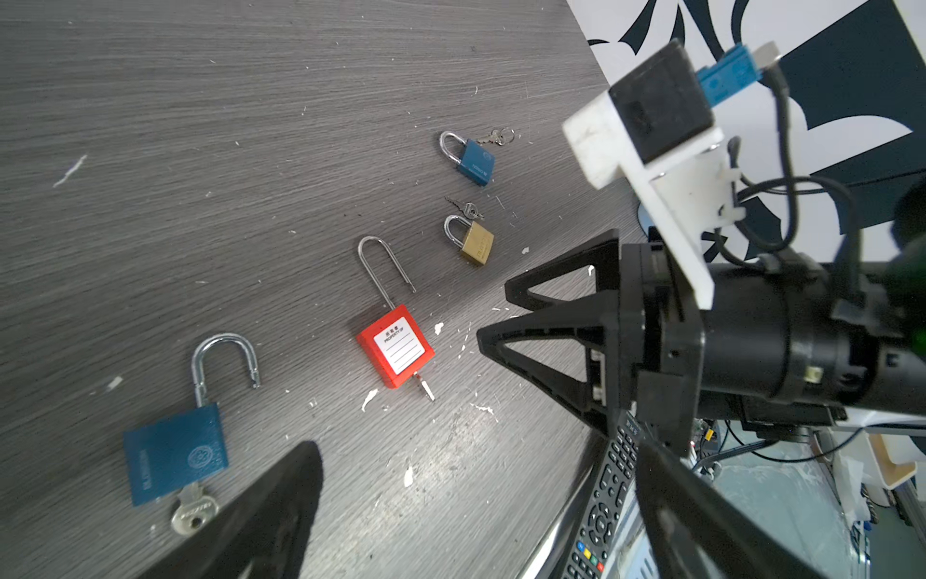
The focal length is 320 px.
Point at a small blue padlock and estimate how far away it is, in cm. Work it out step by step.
Pixel: (477, 163)
Edges: (440, 135), (491, 174)
Apparent size = sqrt((491 - 440)**2 + (174 - 135)**2) = 64 px
Actual size ~ 6.6 cm
Depth = focal length * actual size / apparent size = 320 * 6.6 / 64 = 33.0 cm
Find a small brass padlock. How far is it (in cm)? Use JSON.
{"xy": [474, 246], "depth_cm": 31.3}
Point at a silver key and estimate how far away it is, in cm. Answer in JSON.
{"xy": [197, 509], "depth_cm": 17.3}
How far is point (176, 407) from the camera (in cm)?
18.2
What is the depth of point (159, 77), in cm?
22.0
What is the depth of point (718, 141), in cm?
11.2
